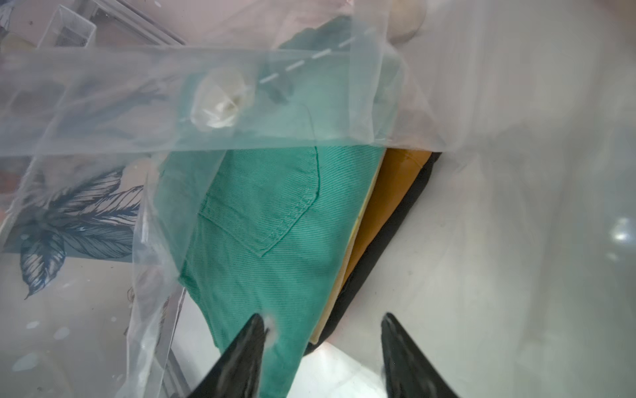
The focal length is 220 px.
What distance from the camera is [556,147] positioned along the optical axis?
157mm

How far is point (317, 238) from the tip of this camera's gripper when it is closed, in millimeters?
60

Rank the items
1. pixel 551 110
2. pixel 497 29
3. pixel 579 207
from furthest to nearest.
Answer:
pixel 497 29 → pixel 551 110 → pixel 579 207

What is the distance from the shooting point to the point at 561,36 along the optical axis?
0.565ft

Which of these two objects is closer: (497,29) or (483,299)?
(483,299)

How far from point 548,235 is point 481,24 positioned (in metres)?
0.197

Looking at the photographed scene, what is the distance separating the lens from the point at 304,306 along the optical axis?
14.9cm

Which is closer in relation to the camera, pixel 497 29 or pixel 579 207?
pixel 579 207

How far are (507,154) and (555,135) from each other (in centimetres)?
2.8

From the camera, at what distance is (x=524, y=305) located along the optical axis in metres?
0.148

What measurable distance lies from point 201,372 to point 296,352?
407 millimetres

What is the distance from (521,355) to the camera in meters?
0.143

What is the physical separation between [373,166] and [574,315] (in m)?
0.144

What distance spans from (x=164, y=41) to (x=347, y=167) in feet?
2.428

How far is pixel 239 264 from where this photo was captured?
0.187 m

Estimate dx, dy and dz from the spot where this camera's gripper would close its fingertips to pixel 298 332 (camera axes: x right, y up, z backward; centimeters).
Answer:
(-1.5, -3.4, -5.4)

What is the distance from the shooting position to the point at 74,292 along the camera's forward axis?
509 millimetres

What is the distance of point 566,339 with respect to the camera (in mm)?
131

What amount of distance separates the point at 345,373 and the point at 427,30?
36.5 cm

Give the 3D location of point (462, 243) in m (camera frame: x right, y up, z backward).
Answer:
(0.117, -0.036, -0.181)

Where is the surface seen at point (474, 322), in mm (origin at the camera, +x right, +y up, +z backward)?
(114, -86, -164)

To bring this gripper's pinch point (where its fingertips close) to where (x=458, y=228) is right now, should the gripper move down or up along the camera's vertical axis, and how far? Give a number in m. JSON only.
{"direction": "up", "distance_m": 0.026}

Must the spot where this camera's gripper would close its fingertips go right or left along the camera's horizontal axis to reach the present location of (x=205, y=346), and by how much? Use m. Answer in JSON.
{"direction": "left", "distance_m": 0.223}

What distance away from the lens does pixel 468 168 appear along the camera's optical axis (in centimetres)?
19.2

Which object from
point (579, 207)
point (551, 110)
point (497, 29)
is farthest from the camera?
point (497, 29)

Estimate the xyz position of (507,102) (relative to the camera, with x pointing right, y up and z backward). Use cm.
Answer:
(15.8, 7.3, -18.6)

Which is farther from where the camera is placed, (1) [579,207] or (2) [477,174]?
(2) [477,174]
